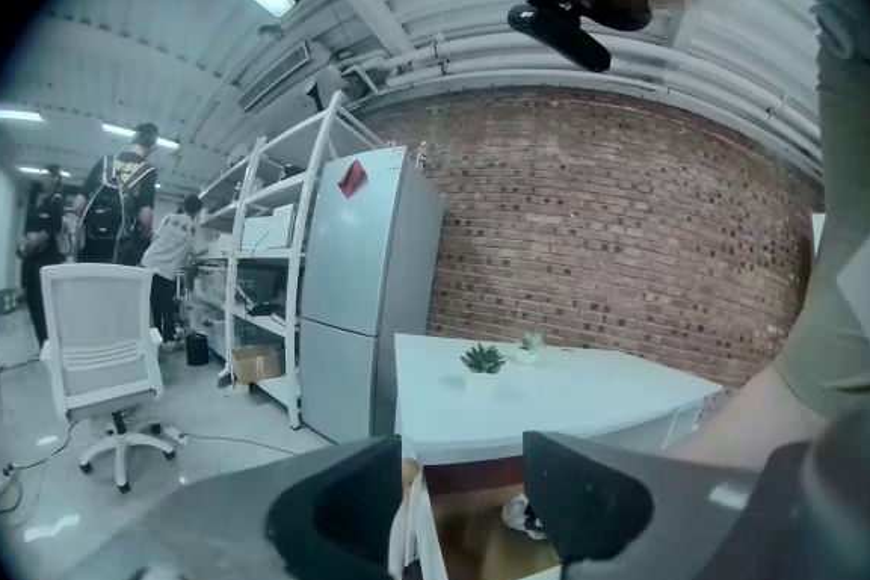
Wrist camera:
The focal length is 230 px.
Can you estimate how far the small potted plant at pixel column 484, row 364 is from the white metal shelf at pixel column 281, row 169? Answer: 2357 millimetres
